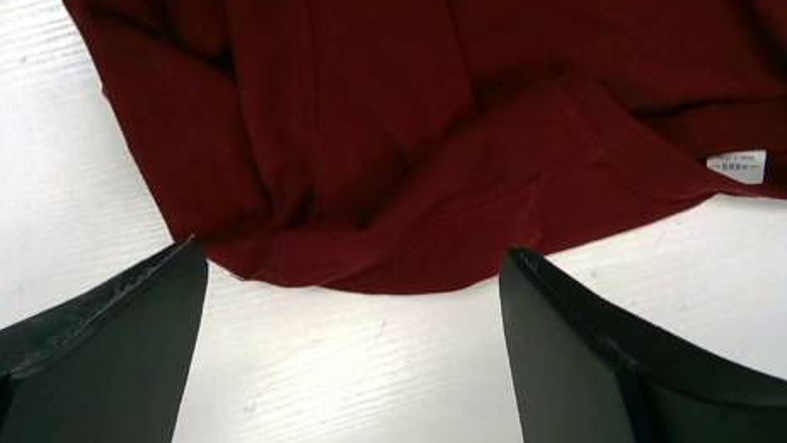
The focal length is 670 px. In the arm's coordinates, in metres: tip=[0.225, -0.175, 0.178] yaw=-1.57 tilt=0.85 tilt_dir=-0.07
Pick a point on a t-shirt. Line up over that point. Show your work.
T-shirt: pixel (517, 19)
Where the gripper would land: (337, 212)
Offset right in the picture ≈ 0.074 m
Offset up in the picture ≈ 0.080 m
Picture right, in the arm's axes = (cos(yaw), sin(yaw)) = (cos(-1.57), sin(-1.57)) = (0.001, -1.000)
Picture up, in the arm's axes = (-sin(yaw), cos(yaw)) = (1.000, 0.001)
Move = offset right * picture right + offset up * picture up = 0.074 * (0.001, -1.000) + 0.080 * (1.000, 0.001) = (0.080, -0.074) m
Goal = tip + move = (0.225, -0.175) + (0.080, -0.074) = (0.305, -0.249) m
Length of the move = sqrt(0.080^2 + (-0.074)^2) = 0.109 m
Lined up before the move (within 0.02 m)? 0.109 >= 0.02, so no
